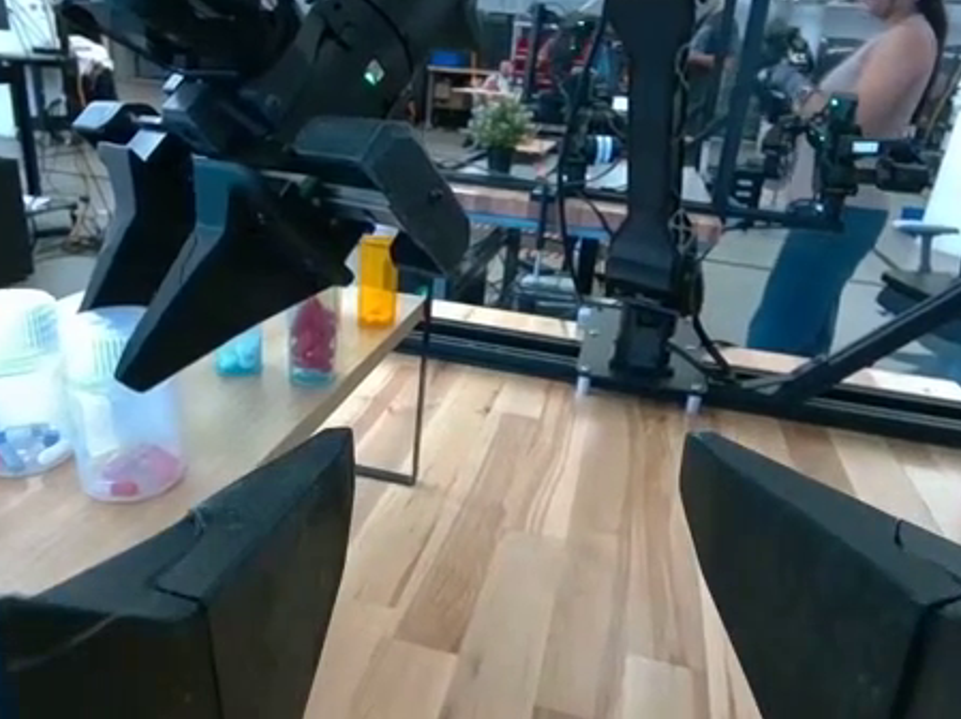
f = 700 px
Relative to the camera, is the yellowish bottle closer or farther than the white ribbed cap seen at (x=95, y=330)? farther
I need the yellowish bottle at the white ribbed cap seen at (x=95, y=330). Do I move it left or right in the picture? left
